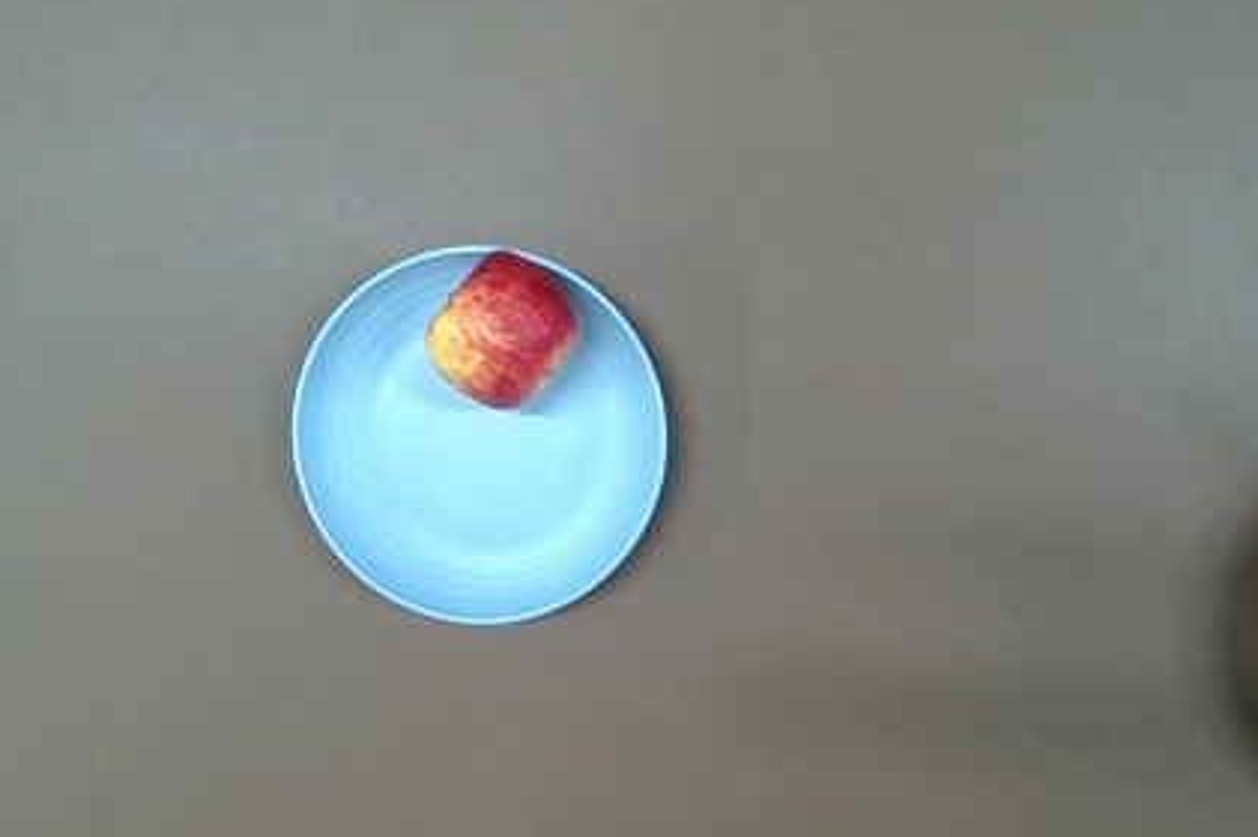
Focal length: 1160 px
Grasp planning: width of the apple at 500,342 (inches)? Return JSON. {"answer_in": 2.4}
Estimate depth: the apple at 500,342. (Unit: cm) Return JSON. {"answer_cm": 55.2}
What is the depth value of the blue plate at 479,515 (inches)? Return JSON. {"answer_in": 25.0}
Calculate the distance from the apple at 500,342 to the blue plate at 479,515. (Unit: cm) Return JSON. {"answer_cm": 11.8}
